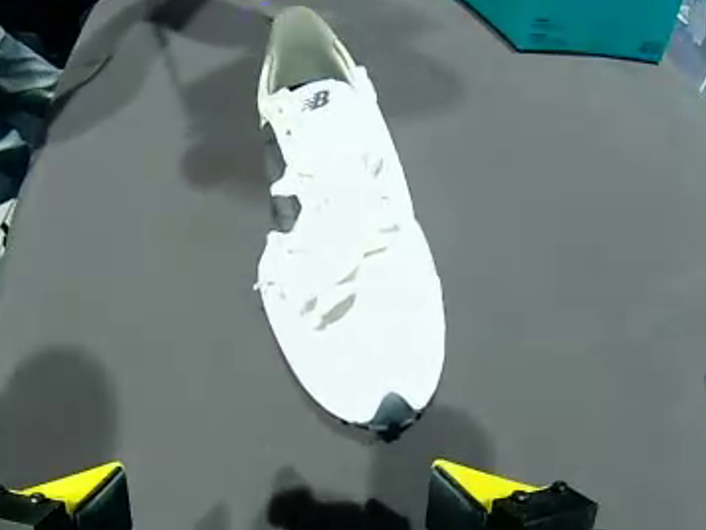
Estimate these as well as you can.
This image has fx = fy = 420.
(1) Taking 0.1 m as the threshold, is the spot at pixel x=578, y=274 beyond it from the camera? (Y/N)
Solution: Y
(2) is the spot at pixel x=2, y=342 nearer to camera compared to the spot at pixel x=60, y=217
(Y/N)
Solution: Y
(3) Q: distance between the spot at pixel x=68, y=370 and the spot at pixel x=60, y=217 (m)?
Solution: Around 0.170 m.
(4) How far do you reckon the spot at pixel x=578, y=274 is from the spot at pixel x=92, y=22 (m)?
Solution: Estimated: 0.886 m.
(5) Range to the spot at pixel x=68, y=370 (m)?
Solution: Estimated at 0.259 m.
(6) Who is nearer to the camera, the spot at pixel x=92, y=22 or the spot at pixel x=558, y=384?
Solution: The closer one is the spot at pixel x=558, y=384.
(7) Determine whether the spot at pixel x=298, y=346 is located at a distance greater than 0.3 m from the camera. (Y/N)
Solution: N
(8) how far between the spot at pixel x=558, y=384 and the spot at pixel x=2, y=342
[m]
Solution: They're about 0.448 m apart.
